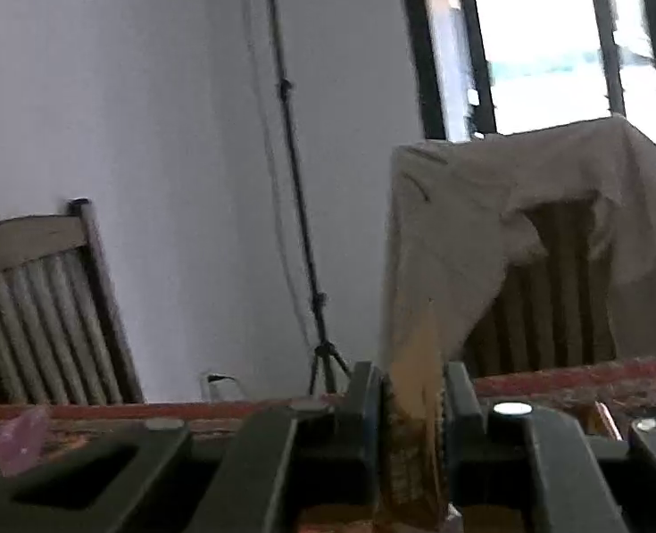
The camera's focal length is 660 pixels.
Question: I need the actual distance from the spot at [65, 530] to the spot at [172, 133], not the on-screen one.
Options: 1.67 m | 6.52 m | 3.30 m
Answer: 1.67 m

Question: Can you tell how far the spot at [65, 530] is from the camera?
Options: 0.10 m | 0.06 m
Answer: 0.06 m

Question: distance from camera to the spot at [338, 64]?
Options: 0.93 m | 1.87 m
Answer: 1.87 m

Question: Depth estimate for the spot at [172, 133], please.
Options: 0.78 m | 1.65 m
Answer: 1.65 m

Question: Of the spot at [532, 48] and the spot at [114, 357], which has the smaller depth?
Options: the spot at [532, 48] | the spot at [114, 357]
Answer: the spot at [114, 357]

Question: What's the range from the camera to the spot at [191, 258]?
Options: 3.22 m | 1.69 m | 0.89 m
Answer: 1.69 m

